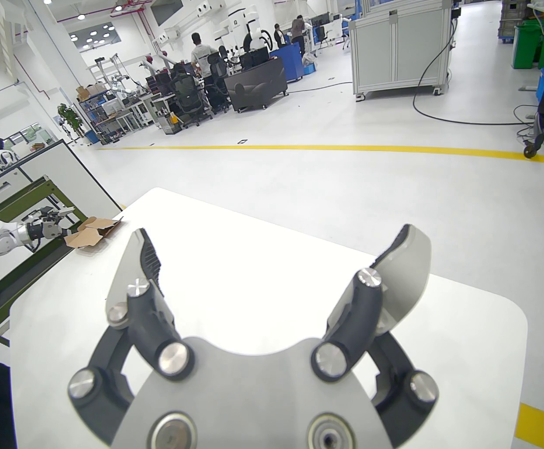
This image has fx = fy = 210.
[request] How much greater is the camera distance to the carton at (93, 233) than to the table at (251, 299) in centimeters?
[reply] 24.8 cm
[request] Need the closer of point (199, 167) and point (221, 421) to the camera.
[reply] Point (221, 421)
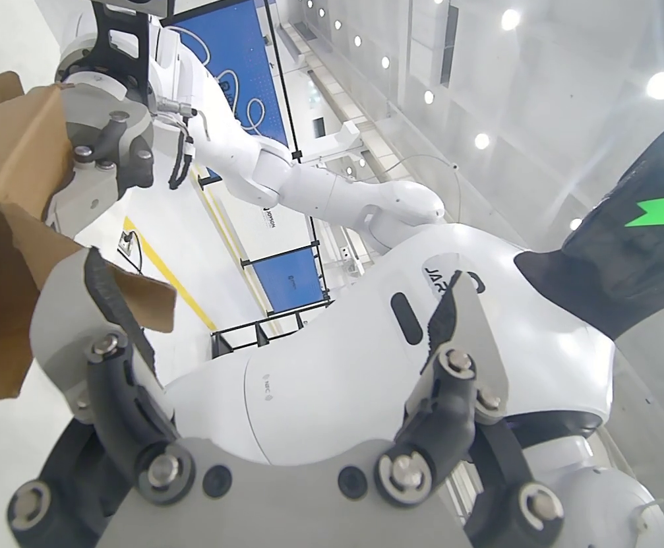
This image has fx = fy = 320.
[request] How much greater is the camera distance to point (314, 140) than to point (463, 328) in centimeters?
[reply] 597.0 cm
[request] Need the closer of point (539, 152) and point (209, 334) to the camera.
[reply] Point (209, 334)
